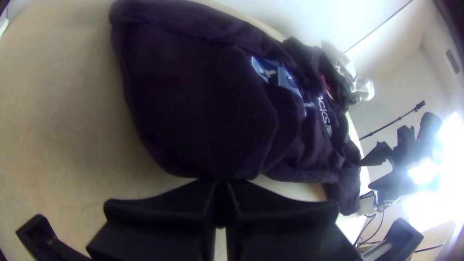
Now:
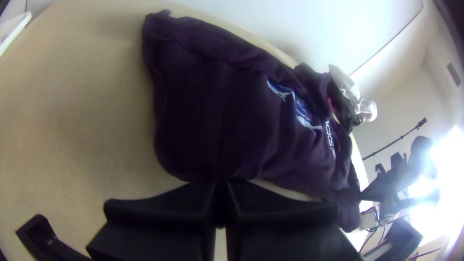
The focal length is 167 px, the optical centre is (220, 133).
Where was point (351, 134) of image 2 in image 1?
[347, 113]
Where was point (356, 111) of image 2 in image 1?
[352, 90]
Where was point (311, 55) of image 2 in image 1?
[302, 32]
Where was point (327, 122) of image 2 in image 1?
[320, 97]
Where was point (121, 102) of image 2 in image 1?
[84, 93]
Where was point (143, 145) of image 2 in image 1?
[105, 137]
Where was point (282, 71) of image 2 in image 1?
[268, 44]
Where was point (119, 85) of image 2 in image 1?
[84, 76]
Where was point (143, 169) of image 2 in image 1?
[106, 162]
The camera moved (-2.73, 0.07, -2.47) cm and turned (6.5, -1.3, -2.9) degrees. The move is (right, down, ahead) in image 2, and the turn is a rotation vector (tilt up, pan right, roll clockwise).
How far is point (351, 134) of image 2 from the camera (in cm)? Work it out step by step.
In image 1: (347, 113)
Lens distortion: too large to triangulate
Depth by eye: about 62.7 cm
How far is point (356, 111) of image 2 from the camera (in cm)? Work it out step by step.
In image 1: (352, 90)
Lens distortion: too large to triangulate
Depth by eye: about 55.1 cm
